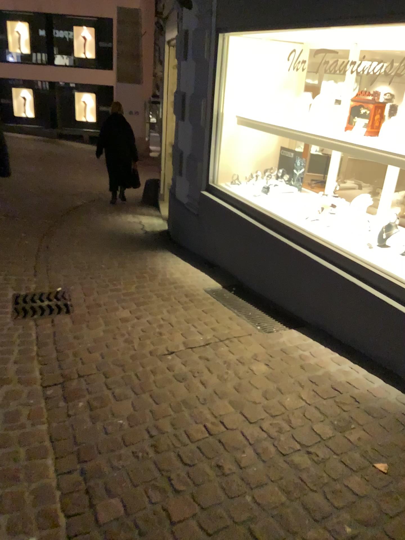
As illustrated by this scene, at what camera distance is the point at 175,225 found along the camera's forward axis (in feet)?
16.1

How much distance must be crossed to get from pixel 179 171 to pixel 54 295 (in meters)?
2.05

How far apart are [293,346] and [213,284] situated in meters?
1.14

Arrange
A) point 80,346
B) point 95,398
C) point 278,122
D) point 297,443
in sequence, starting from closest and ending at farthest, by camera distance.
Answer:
point 297,443
point 95,398
point 80,346
point 278,122

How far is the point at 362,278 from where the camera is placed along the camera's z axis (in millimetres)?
2568

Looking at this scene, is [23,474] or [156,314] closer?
[23,474]

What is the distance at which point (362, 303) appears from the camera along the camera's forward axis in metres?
2.50

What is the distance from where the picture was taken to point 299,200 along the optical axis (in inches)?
147

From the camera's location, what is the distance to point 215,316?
3.04 m

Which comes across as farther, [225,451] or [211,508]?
[225,451]

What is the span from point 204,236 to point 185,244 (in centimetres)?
46

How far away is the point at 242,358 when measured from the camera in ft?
8.15

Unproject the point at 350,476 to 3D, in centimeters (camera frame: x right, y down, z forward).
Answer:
(54, 78, 166)

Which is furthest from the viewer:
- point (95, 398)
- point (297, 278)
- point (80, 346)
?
point (297, 278)

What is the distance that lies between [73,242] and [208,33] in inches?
91.8

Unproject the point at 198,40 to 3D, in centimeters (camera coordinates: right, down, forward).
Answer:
(-3, -198, 400)

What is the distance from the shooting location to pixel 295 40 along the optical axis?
11.2 feet

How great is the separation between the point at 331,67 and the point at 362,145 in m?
0.50

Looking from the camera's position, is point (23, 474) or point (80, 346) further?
point (80, 346)

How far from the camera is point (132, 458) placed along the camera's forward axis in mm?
1761

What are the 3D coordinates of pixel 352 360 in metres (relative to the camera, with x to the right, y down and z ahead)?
(0.85, 0.54, 2.54)

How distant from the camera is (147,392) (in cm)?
218

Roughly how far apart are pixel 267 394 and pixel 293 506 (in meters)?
0.65
